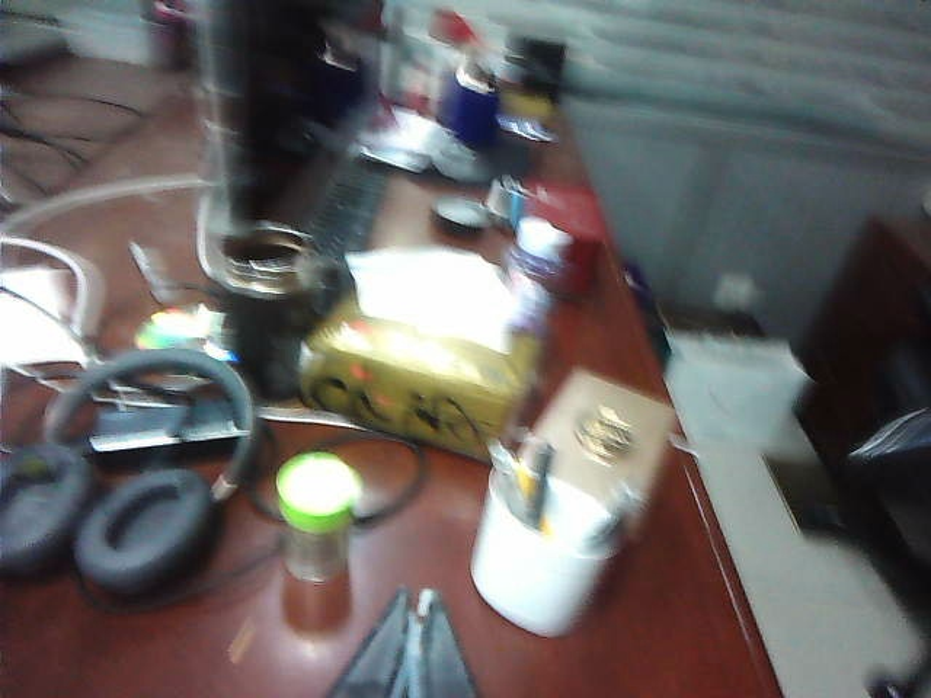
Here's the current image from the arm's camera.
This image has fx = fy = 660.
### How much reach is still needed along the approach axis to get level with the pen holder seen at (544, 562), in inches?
9.8 in from the fingertips.

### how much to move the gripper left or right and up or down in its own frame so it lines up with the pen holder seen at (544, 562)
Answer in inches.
Move 2.0 in to the right and 10.0 in down.

